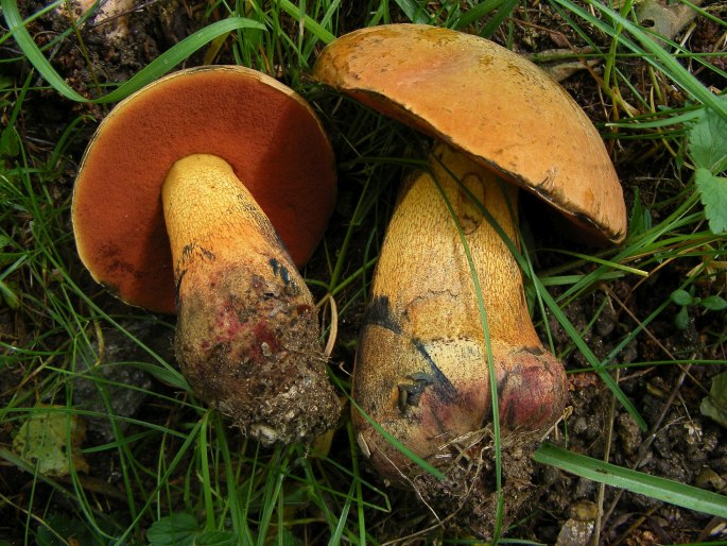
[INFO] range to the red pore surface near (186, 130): 0.286 m
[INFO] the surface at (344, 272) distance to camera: 0.332 m
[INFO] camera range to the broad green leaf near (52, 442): 0.307 m
